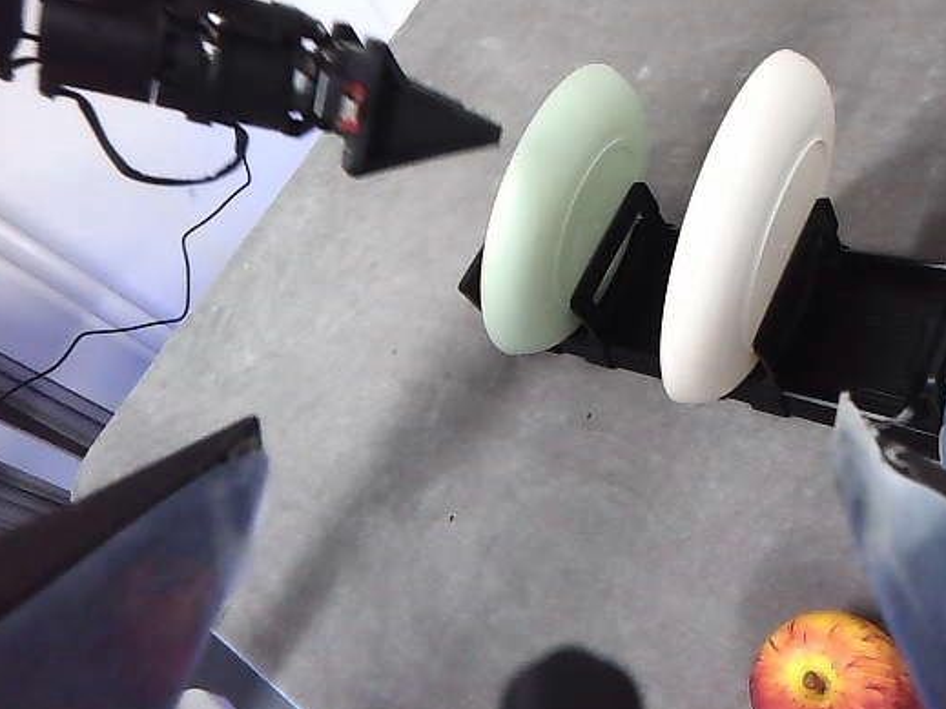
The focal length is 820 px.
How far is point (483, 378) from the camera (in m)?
0.640
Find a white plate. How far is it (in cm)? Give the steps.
Location: (760, 183)
Endpoints: (674, 399), (810, 63)
Apparent size = √((810 - 674)² + (399 - 63)²) = 362 px
Actual size ≈ 18.2 cm
Distance = focal length × actual size / apparent size = 820 × 18.2 / 362 = 41.2 cm
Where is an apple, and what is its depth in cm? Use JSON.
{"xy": [826, 666], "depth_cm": 35.5}
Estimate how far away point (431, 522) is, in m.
0.583
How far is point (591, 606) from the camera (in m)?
0.490
